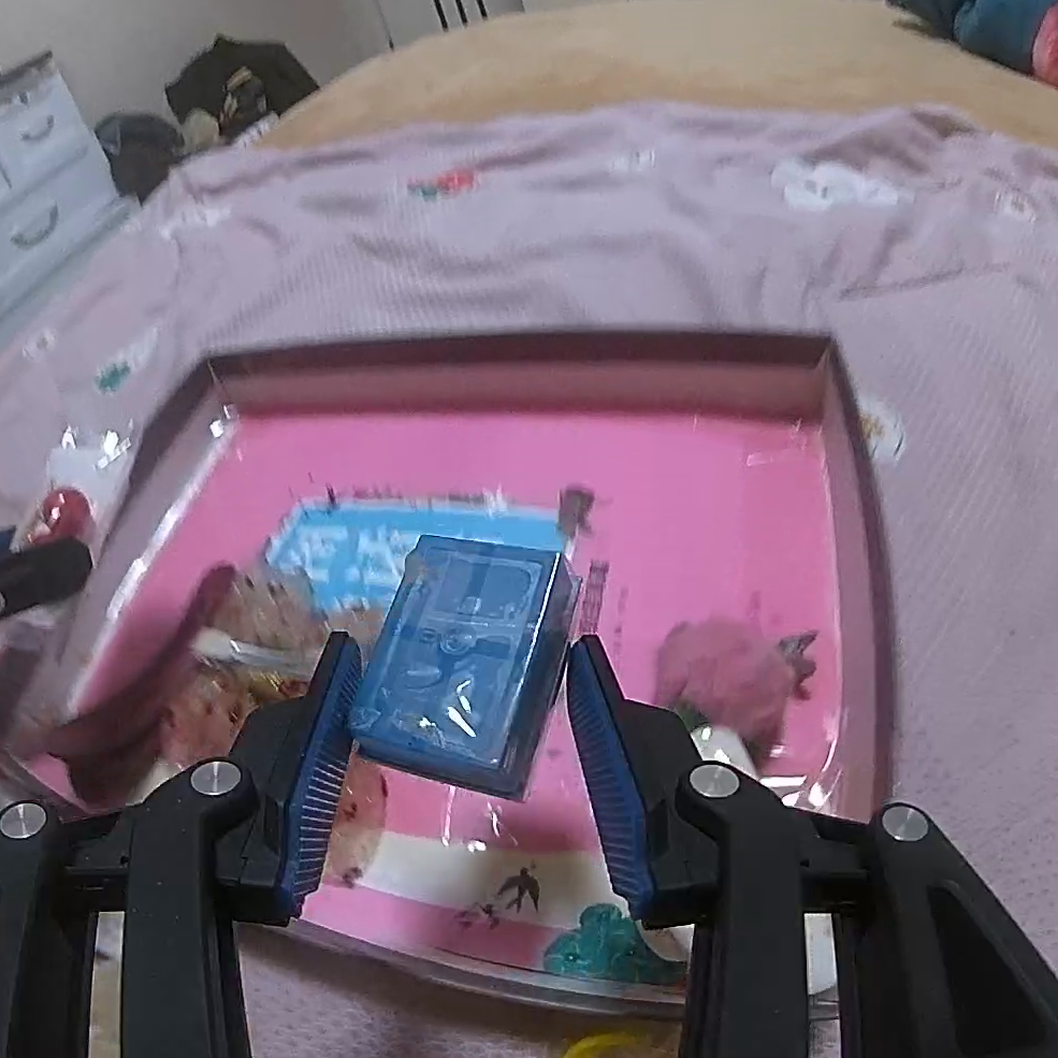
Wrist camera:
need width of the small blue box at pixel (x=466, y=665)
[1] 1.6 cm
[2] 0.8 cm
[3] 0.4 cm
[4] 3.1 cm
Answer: [4] 3.1 cm
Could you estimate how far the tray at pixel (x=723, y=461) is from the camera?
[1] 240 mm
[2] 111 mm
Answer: [1] 240 mm
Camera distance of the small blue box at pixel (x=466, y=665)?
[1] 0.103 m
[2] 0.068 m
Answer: [1] 0.103 m
